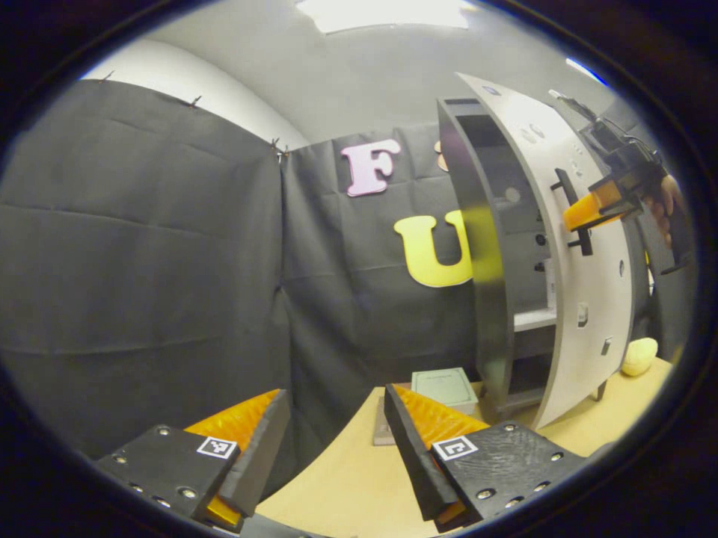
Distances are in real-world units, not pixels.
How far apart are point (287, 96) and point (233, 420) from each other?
2815 mm

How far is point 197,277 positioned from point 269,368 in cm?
51.1

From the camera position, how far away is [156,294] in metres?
0.500

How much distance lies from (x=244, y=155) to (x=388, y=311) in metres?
1.078

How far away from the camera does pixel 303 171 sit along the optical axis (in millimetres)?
1151

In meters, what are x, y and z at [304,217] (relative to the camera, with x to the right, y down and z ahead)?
(-0.254, -0.282, 1.090)

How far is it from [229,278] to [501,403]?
3.109ft

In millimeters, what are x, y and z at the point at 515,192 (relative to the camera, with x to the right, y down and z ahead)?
(567, -309, 684)

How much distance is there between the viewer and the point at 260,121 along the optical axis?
5.453ft

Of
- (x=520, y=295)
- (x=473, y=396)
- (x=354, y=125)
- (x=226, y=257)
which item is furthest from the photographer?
(x=354, y=125)

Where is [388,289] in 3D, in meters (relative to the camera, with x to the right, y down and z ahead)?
(0.122, 0.095, 0.968)

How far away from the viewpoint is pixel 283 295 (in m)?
1.058

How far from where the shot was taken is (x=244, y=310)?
82.2 centimetres

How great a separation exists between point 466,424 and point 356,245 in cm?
96.2

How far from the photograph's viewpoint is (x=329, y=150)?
1.150 meters

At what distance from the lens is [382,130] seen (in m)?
1.104

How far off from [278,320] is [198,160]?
85.2 centimetres

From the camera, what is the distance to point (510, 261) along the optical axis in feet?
2.234

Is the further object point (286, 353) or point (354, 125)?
point (354, 125)

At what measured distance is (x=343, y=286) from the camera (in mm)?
1014

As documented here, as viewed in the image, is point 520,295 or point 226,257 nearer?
point 520,295

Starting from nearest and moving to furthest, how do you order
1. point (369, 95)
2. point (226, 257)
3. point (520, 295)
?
point (520, 295) < point (226, 257) < point (369, 95)
